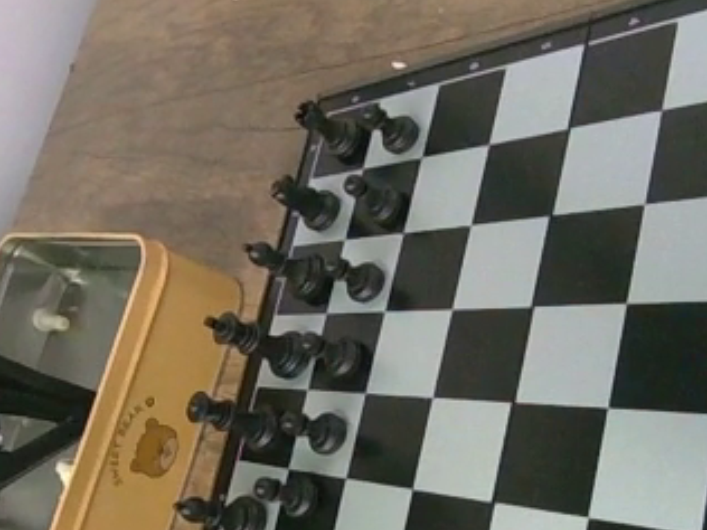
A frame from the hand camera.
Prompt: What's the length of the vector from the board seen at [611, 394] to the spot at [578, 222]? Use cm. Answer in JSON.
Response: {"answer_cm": 6.0}

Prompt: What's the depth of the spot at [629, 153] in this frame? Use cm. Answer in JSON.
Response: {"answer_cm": 28.0}

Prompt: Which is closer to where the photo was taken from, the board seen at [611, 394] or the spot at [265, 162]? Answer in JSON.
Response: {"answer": "board seen at [611, 394]"}

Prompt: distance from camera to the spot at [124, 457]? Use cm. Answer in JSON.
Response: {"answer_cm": 37.4}

